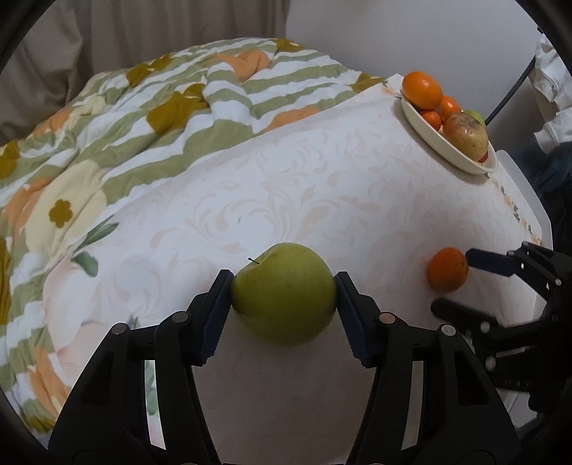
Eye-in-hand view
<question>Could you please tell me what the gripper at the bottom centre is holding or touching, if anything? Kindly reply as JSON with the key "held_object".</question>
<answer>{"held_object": "round green fruit"}</answer>
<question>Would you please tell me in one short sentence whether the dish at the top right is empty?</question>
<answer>No, the dish is not empty.</answer>
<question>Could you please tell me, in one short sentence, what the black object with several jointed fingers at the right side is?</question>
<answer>It is a robotic hand.</answer>
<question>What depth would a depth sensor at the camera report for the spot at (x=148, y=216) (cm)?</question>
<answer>15.2 centimeters</answer>
